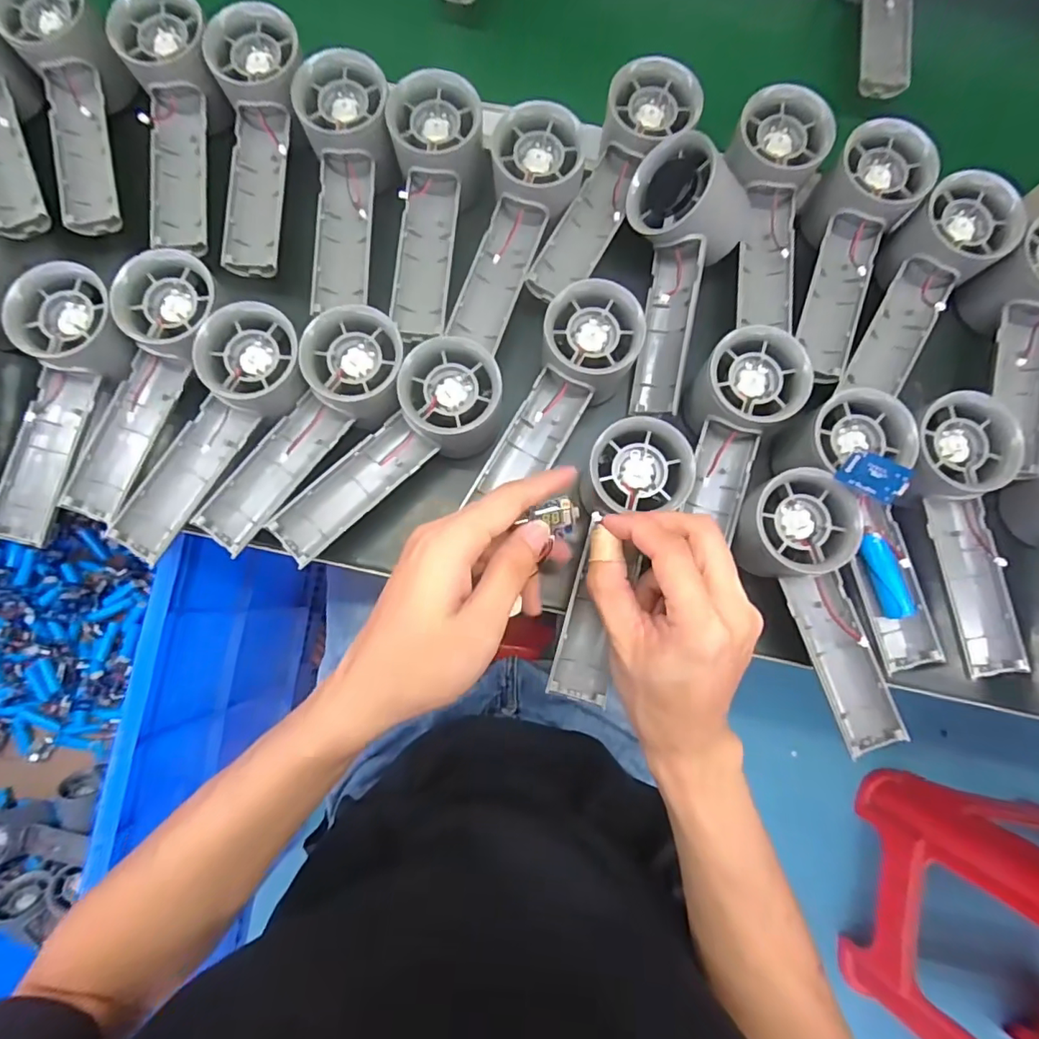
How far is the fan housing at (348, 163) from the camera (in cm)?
34.2
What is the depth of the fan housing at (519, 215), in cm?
33.5
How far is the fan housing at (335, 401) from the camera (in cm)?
31.5
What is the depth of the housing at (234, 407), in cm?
31.3
